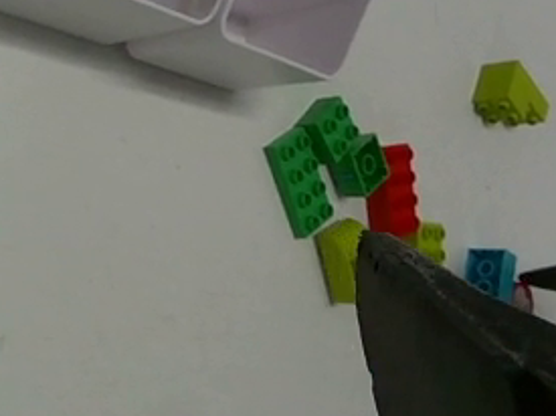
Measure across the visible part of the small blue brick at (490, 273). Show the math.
Physical size ≈ 3.7 cm
Opposite edges: (465, 271), (515, 276)
Apparent size = √((515 − 465)² + (276 − 271)²) = 50 px
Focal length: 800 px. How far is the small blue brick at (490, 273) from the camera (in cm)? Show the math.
Depth = focal length × physical size ÷ apparent size = 800 × 3.7 ÷ 50 = 59.2 cm
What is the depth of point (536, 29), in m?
0.743
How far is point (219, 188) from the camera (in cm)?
46.1
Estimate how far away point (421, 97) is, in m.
0.606
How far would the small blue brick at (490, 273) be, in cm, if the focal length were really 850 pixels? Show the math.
Depth = focal length × physical size ÷ apparent size = 850 × 3.7 ÷ 50 = 62.9 cm
